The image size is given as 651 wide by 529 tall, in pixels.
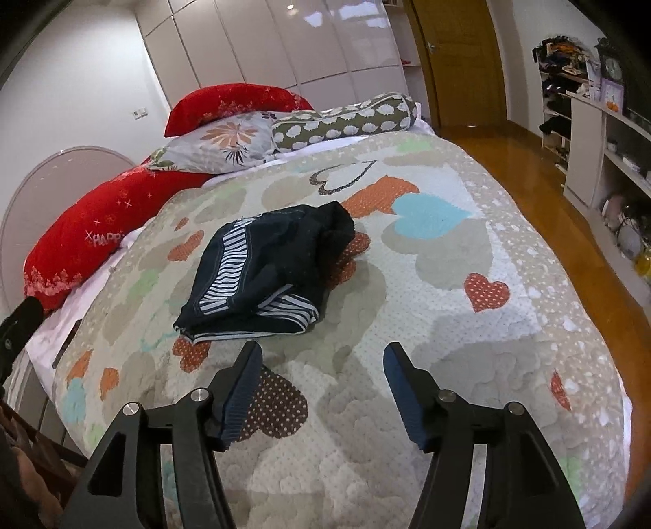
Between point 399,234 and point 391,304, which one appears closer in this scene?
point 391,304

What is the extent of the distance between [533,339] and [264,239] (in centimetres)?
25.8

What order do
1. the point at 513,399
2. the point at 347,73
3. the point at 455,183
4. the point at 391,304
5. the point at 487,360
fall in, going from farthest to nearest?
the point at 347,73, the point at 455,183, the point at 391,304, the point at 487,360, the point at 513,399

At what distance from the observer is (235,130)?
0.680 m

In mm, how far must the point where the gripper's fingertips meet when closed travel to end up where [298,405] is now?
70

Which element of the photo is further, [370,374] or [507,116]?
[507,116]

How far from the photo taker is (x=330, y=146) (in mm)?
573

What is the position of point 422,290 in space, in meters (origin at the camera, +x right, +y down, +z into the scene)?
(0.088, 0.009, 0.208)

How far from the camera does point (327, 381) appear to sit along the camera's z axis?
177 mm

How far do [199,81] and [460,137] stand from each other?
8.232 ft

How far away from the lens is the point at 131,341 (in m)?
0.277

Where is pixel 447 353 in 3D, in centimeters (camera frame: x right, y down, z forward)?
(9.2, 5.4, 16.2)

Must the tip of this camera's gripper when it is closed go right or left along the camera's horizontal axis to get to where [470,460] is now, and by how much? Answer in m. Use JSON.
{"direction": "right", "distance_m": 0.039}

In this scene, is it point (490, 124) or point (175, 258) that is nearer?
point (175, 258)

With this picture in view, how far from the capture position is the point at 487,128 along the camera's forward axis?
1.972 metres

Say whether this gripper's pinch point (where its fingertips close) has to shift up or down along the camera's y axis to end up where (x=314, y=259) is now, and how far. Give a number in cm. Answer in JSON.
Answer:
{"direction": "up", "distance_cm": 5.4}

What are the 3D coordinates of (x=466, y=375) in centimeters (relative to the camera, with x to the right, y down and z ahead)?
(10.2, 6.7, 14.6)

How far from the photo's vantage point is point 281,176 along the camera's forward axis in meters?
0.497

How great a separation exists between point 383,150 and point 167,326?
497 mm

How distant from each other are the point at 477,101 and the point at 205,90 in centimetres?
267.1

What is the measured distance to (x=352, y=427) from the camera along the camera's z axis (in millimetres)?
145

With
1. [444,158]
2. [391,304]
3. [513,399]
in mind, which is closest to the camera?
[513,399]

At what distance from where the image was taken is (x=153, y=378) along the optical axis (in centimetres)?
21.9

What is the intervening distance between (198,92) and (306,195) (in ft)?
2.175

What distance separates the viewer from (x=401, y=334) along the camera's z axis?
18.6 centimetres

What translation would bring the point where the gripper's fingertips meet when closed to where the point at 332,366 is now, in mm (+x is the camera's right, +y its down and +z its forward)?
(7, 30, 56)

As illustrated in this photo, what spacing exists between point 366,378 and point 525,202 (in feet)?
5.234
